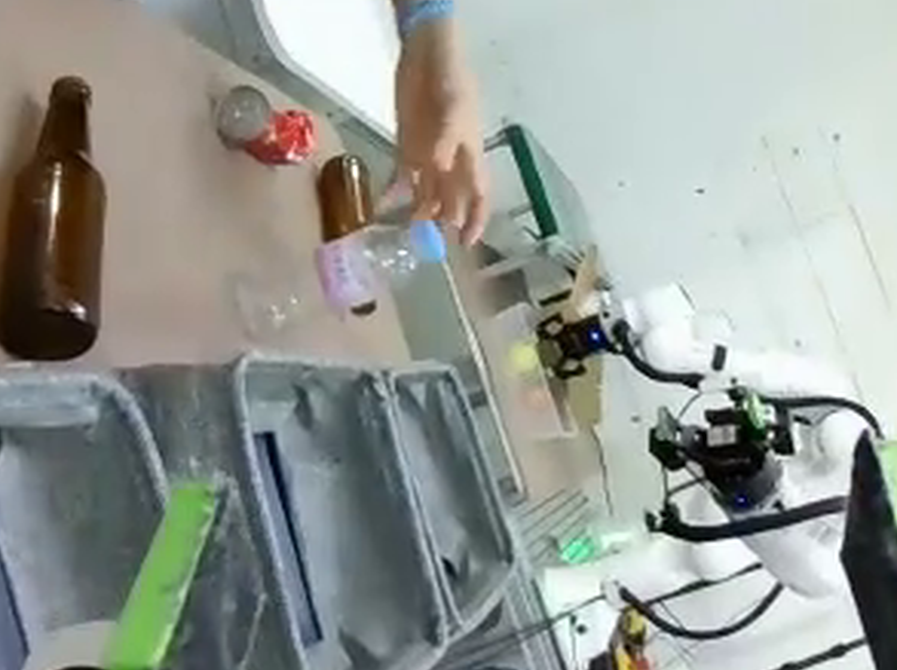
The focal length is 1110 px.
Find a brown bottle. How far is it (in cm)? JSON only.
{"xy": [50, 286], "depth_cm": 55.8}
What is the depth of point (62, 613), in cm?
49.6
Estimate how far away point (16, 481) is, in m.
0.502
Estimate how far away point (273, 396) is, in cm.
77.6
